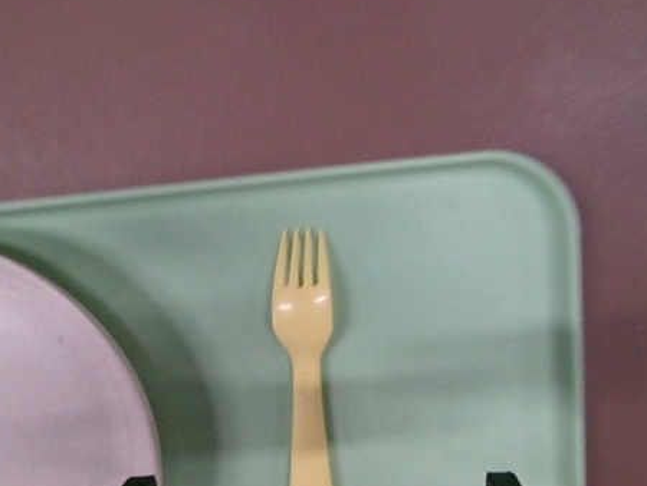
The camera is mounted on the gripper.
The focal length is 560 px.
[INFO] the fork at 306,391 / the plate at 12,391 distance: 14 cm
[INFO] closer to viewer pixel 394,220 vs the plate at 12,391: pixel 394,220
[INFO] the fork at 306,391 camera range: 24 cm
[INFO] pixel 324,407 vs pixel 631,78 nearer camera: pixel 631,78
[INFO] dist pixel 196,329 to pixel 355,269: 8 cm
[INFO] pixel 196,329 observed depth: 25 cm
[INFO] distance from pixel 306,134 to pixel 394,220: 5 cm
